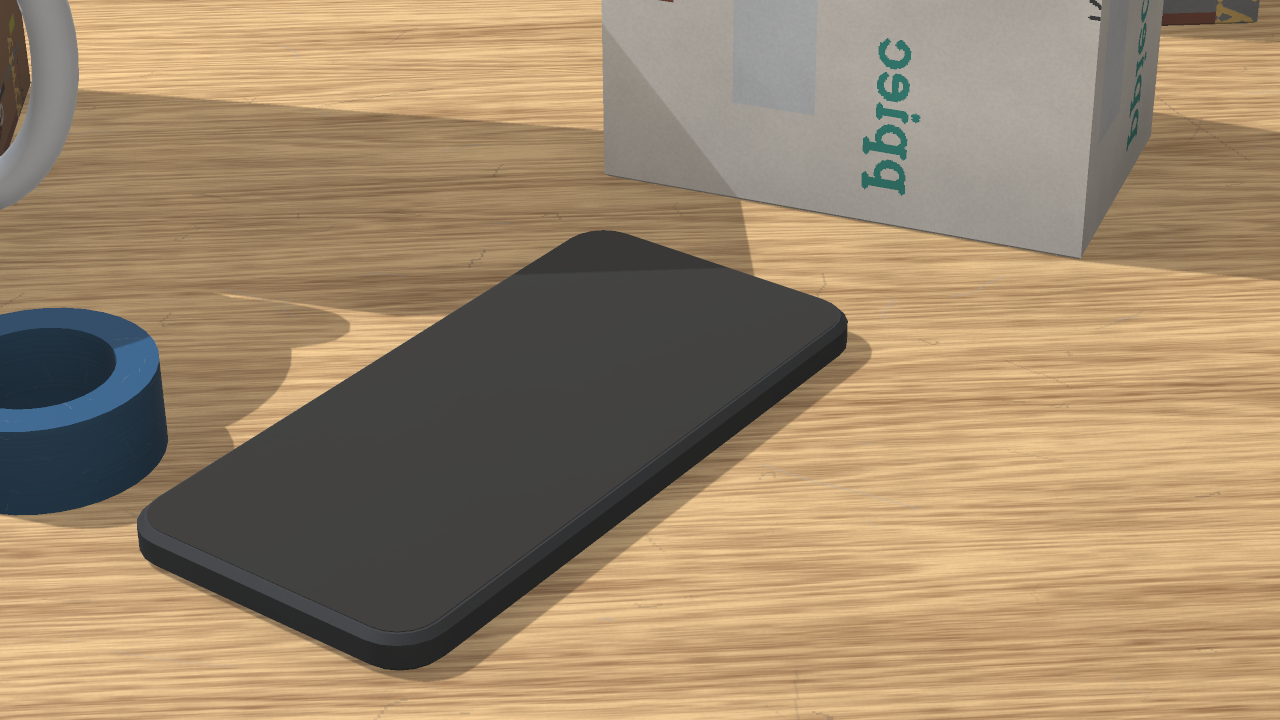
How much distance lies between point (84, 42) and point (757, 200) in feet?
0.659

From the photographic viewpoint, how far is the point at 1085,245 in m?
0.621

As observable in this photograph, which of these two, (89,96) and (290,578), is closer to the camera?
(290,578)

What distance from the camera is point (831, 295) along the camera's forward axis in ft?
1.988

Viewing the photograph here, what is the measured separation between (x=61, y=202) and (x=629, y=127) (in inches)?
5.34

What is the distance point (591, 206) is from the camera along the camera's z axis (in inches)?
25.36

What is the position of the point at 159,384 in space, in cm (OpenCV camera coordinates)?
(-9.6, 0.5, 54.6)

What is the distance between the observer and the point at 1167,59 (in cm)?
71.4

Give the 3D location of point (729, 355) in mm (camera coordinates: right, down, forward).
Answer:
(19, -1, 567)

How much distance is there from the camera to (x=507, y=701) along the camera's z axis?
1.575ft

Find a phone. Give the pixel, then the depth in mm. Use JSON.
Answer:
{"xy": [490, 446], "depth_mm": 537}

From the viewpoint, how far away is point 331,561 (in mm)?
503

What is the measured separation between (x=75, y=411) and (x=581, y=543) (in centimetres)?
10.2

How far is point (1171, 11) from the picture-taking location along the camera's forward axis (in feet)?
2.394

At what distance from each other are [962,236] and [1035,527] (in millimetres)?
118

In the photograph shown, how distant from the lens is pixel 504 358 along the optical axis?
567mm

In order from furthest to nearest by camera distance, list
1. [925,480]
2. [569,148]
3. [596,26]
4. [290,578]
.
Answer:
[596,26] → [569,148] → [925,480] → [290,578]

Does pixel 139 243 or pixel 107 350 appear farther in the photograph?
pixel 139 243
